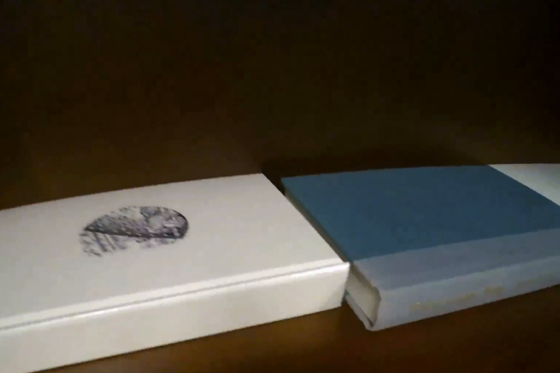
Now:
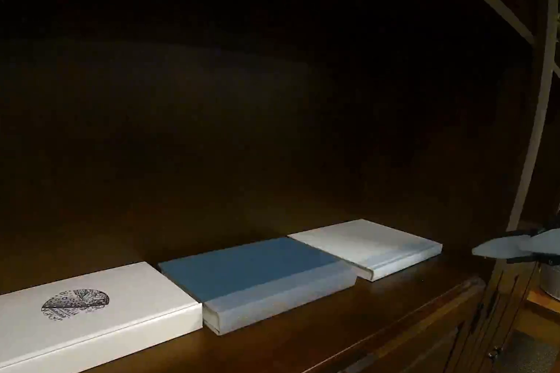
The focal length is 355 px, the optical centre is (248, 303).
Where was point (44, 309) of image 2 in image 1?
[85, 232]
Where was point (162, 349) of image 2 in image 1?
[260, 338]
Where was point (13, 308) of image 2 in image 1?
[45, 225]
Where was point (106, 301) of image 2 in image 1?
[181, 232]
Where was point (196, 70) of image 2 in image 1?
out of view
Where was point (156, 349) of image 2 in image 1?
[249, 337]
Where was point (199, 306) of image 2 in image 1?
[344, 267]
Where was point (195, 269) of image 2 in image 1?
[340, 199]
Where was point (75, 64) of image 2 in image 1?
out of view
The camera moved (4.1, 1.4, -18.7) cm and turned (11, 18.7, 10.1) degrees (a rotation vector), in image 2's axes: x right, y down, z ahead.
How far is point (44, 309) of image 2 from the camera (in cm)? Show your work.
Same point in image 1: (85, 232)
Lens distortion: too large to triangulate
Estimated depth: about 37.4 cm
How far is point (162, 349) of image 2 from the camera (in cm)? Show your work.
Same point in image 1: (260, 338)
Lens distortion: small
Corrected for the turn = (260, 338) rotated by (-11, -18.7, -10.1) degrees = (152, 420)
Parallax in y = 420 - 349 = 71 px
Pixels from centre = 420 - 303 = 117 px
Depth = (focal length * move down - pixels from centre * move ahead) / parallax = (355 * 1.4 - 117 * (-18.7)) / 71 = (497 - (-2187.9)) / 71 = 2684.9 / 71 = 37.8 cm
